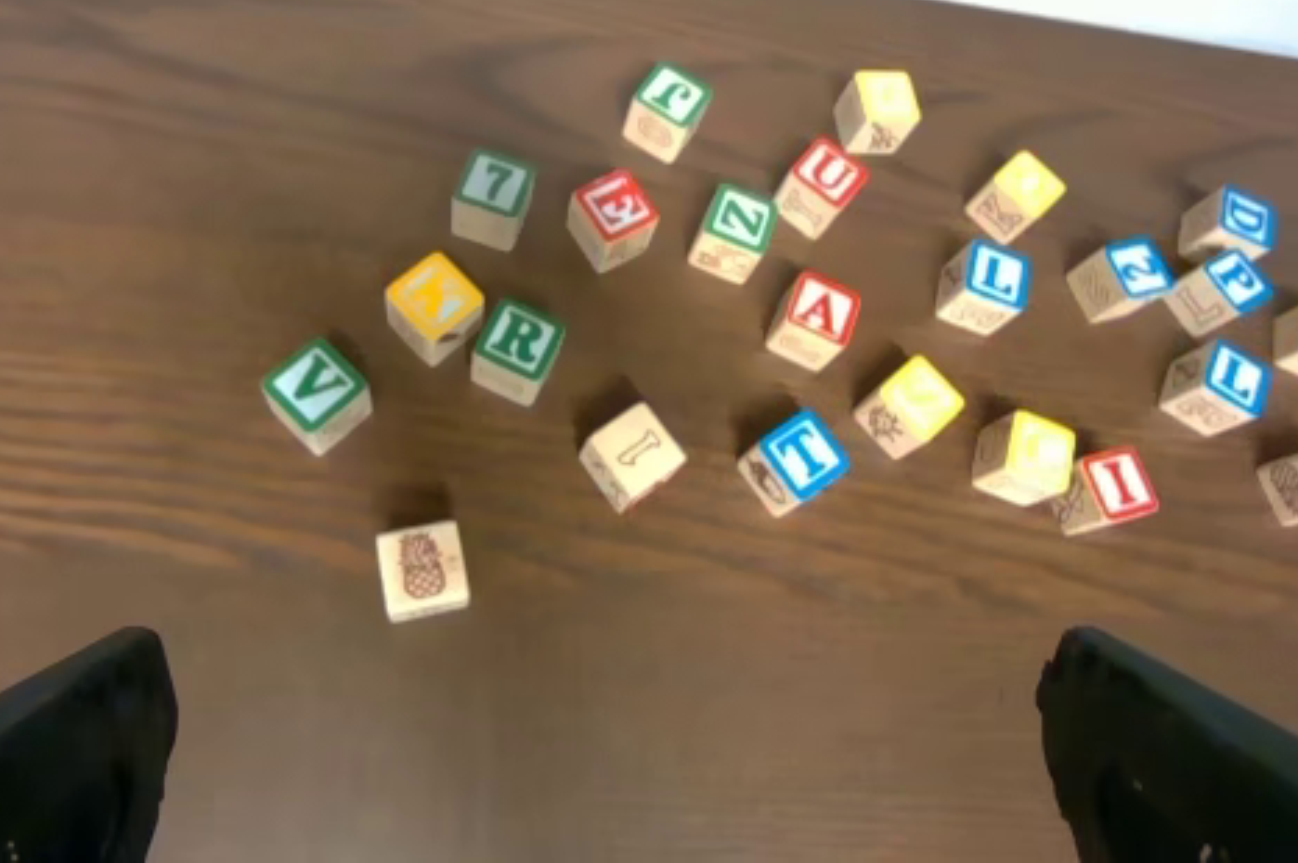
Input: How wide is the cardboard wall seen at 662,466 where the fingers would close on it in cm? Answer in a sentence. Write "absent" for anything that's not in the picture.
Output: absent
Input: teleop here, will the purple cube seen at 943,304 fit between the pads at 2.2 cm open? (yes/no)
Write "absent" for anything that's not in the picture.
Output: absent
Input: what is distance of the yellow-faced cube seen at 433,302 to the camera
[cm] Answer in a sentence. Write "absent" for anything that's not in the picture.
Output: The yellow-faced cube seen at 433,302 lies at roughly 37.3 cm from the camera.
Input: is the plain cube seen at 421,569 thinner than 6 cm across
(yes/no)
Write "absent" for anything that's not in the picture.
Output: yes
